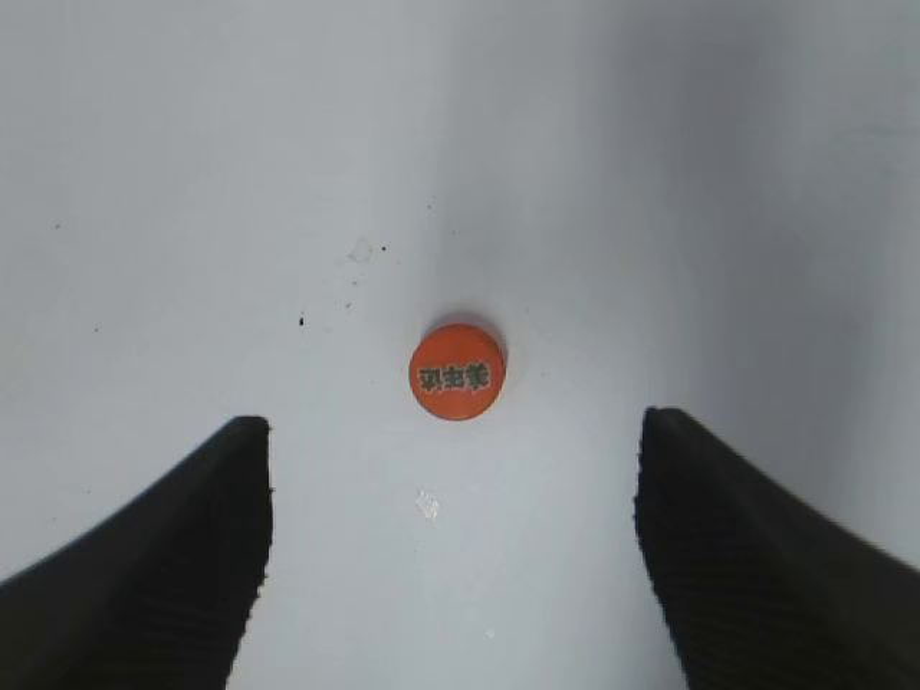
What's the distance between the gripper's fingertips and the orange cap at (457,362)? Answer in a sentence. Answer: The Euclidean distance from the gripper fingertips to the orange cap at (457,362) is 91 mm.
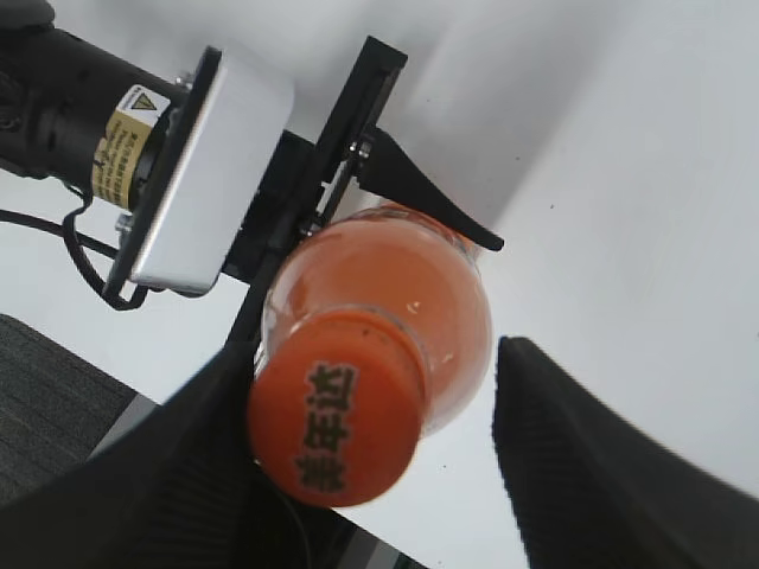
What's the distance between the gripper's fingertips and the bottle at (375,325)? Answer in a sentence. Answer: The Euclidean distance from the gripper fingertips to the bottle at (375,325) is 22 mm.
